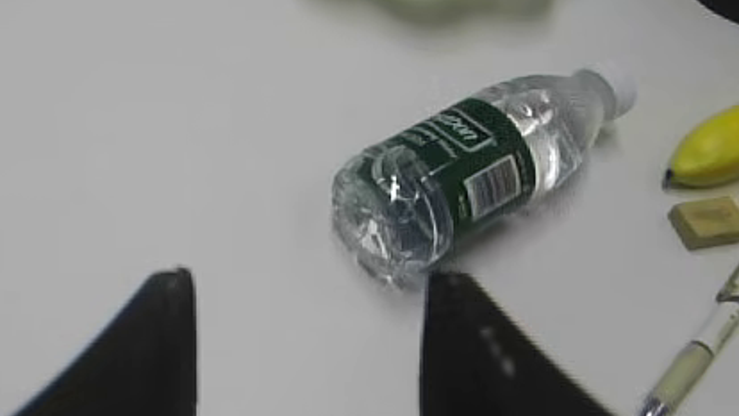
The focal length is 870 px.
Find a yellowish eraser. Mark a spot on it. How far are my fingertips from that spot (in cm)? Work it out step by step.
Where the fingertips would meet: pixel (309, 357), depth ≈ 12.0 cm
Yellowish eraser: pixel (704, 224), depth ≈ 43.7 cm
Forward = object depth - fingertip depth = 43.7 - 12.0 = 31.7 cm
Right of the fingertips ≈ 20.2 cm
Down from the fingertips ≈ 2.7 cm
Total distance = √(forward² + right² + down²) = √(31.7² + 20.2² + 2.7²) = 37.7 cm
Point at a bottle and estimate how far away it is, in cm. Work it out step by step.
Location: (489, 156)
Edges: (450, 109), (520, 207)
Apparent size = √((520 - 450)² + (207 - 109)²) = 120 px
Actual size ≈ 5.6 cm
Depth = focal length · actual size / apparent size = 870 · 5.6 / 120 = 40.6 cm
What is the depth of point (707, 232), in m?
0.43
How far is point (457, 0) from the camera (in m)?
0.55
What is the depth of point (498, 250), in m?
0.43
